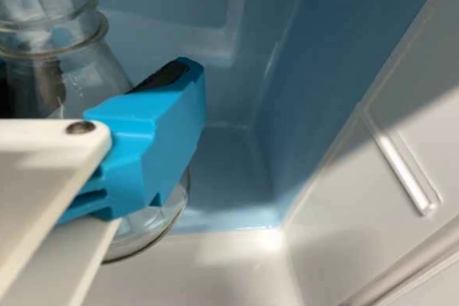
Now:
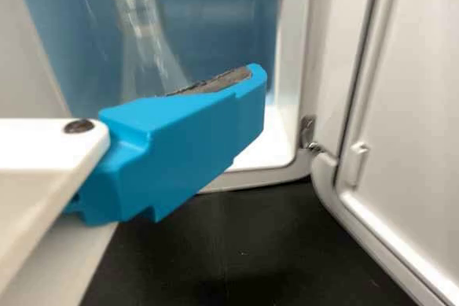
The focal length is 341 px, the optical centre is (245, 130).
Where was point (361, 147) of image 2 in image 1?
out of view
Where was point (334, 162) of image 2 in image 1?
out of view
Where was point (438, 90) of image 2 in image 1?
out of view
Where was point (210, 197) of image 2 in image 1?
out of view
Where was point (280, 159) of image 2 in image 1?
out of view
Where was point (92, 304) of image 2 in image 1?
out of view
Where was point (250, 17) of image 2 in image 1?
[253, 95]
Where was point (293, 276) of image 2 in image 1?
out of view
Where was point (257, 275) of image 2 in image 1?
out of view
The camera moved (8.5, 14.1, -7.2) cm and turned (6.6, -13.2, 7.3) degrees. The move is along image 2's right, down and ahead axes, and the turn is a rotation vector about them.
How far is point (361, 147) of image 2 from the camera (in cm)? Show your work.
Same point in image 1: out of view, so can't triangulate
Estimated depth ~ 22.8 cm
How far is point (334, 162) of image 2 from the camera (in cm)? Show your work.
Same point in image 1: out of view, so can't triangulate
Estimated depth ~ 25.5 cm
